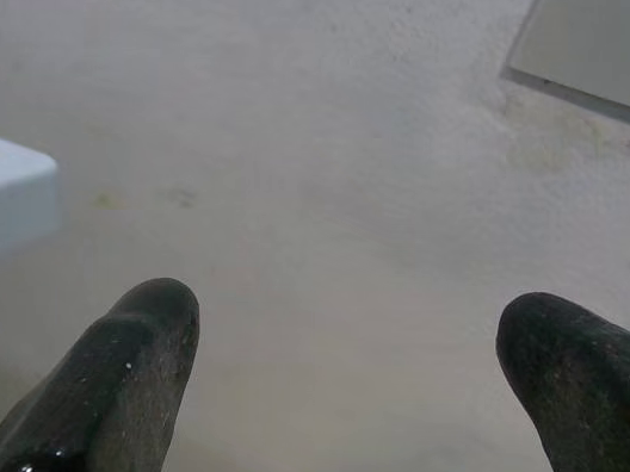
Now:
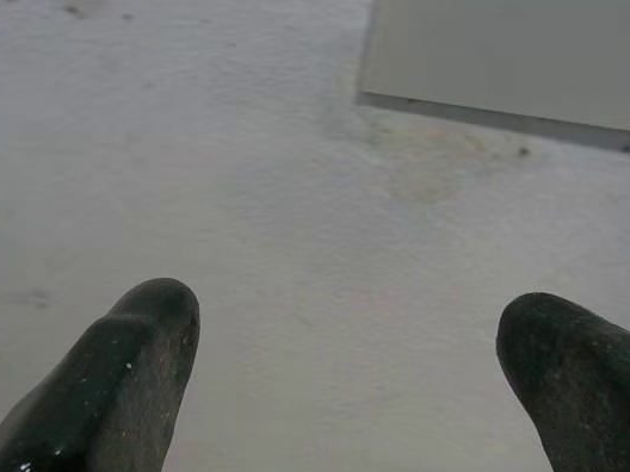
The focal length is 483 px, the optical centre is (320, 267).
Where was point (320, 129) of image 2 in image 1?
[463, 93]
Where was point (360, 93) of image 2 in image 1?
[506, 68]
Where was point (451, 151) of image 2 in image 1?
[570, 132]
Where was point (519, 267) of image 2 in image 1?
[604, 247]
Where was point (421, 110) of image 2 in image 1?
[553, 91]
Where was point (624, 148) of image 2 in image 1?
out of view
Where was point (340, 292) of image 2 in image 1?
[441, 240]
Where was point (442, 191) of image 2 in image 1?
[553, 165]
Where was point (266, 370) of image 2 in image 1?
[357, 299]
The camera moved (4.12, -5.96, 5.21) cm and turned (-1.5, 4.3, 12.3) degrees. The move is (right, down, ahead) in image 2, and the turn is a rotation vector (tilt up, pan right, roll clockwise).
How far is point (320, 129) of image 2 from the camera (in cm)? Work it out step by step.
Match in image 1: (463, 93)
Lens distortion: small
With the camera's turn undone = (463, 93) rotated by (1.5, -4.3, -12.3) degrees = (385, 59)
Shift in y = 59 - 129 = -70 px
Pixels from centre = 59 - 267 = -208 px
Depth = (focal length * move down - pixels from centre * move ahead) / shift = (483 * (-5.96) - (-208) * 5.21) / (-70) = (-2878.68 - (-1083.68)) / (-70) = -1795 / (-70) = 25.6 cm
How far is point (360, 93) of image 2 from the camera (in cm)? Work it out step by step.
Match in image 1: (506, 68)
Lens distortion: small
With the camera's turn undone = (506, 68) rotated by (1.5, -4.3, -12.3) degrees = (421, 27)
Shift in y = 27 - 93 = -66 px
Pixels from centre = 27 - 267 = -240 px
Depth = (focal length * move down - pixels from centre * move ahead) / shift = (483 * (-5.96) - (-240) * 5.21) / (-66) = (-2878.68 - (-1250.4)) / (-66) = -1628.28 / (-66) = 24.7 cm
